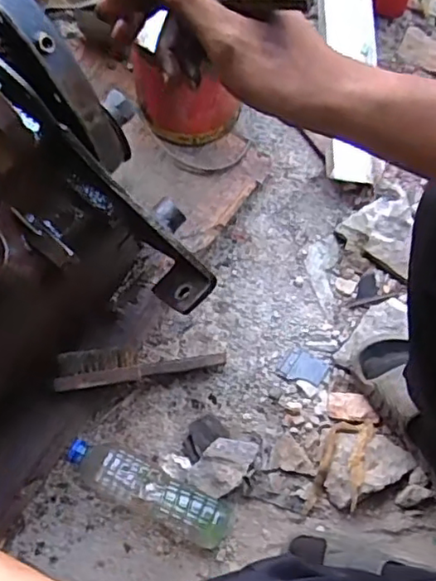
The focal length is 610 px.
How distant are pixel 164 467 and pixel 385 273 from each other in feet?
1.349

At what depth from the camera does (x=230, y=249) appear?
878 mm

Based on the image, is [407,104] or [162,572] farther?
[162,572]

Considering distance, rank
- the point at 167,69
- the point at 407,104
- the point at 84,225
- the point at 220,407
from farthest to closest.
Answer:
1. the point at 220,407
2. the point at 84,225
3. the point at 167,69
4. the point at 407,104

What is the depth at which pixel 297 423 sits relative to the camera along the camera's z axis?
2.647ft

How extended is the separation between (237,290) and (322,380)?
0.571 ft

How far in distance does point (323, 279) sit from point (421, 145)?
519mm

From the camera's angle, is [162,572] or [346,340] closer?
[162,572]

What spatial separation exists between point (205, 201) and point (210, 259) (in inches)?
3.15

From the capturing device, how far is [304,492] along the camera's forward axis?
0.786m

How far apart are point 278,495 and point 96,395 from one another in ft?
0.911

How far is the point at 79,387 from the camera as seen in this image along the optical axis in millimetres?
766

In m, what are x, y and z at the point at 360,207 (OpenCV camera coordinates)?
(0.203, -0.117, 0.871)

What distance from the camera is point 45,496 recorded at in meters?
0.781

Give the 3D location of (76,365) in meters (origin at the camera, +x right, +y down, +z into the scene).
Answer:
(-0.178, 0.096, 0.772)

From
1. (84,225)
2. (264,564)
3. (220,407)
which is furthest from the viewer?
(220,407)

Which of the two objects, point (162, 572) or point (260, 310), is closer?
point (162, 572)

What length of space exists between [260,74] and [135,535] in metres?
0.624

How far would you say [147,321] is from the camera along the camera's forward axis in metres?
0.842

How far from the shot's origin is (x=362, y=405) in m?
0.806

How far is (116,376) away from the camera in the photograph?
30.66 inches

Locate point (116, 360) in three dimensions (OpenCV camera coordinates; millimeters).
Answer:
(-130, 92, 784)

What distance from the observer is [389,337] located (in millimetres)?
795
